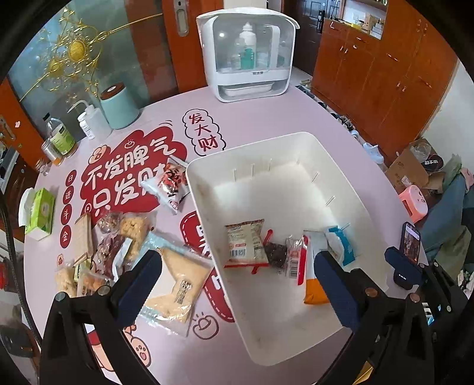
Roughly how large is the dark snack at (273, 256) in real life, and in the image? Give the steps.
True size ≈ 3.8 cm
Opposite edges: (271, 266), (276, 243)
Size in the image = √((276 - 271)² + (266 - 243)²) = 24 px
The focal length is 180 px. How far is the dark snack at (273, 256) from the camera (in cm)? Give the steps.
Depth = focal length · true size / size in the image = 180 · 3.8 / 24 = 28.5 cm
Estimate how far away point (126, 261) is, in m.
0.256
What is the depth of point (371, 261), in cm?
23.6
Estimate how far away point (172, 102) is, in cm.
52.7
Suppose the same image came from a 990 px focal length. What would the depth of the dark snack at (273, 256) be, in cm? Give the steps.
Depth = focal length · true size / size in the image = 990 · 3.8 / 24 = 156.8 cm
